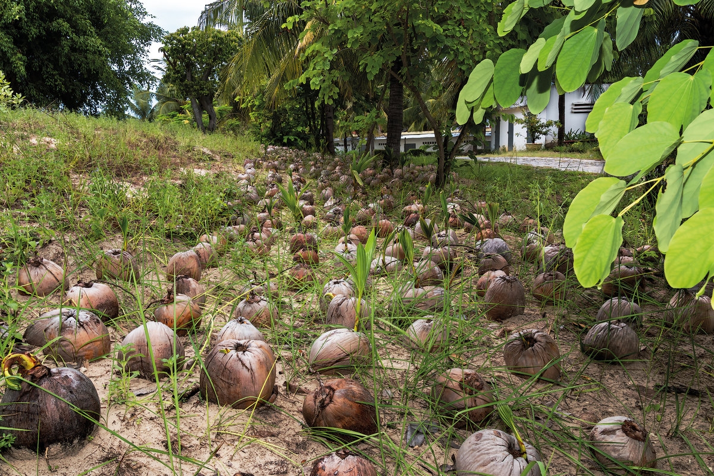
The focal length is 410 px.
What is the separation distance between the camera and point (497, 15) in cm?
452

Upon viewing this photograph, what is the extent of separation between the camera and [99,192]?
277 cm

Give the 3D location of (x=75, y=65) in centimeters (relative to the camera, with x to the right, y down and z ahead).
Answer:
(-1083, -662, 1562)

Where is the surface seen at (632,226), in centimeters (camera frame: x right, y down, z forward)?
(221, -9, 326)

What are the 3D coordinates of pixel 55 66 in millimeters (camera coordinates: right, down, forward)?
(-11580, -6573, 15617)

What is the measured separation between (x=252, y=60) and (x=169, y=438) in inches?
424

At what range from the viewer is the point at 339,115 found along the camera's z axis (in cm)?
1452

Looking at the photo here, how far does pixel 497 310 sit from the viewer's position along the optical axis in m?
1.87

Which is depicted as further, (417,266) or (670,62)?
(417,266)

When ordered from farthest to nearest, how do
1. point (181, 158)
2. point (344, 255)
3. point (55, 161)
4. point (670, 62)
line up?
point (181, 158), point (55, 161), point (344, 255), point (670, 62)

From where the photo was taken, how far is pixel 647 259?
2.40m

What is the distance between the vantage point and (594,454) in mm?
1077

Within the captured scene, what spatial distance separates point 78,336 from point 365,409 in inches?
38.6

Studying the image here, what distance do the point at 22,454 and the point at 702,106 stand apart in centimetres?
161

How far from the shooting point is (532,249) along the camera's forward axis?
2.50 metres

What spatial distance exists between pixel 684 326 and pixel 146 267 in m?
2.54

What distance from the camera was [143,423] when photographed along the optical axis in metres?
1.12

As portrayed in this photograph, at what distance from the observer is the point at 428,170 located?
228 inches

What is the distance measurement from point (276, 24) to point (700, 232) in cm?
1146

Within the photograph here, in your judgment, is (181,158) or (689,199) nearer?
(689,199)

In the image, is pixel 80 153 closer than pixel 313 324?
No

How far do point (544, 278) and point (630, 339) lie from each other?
567 millimetres

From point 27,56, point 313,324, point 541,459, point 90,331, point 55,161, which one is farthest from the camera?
point 27,56
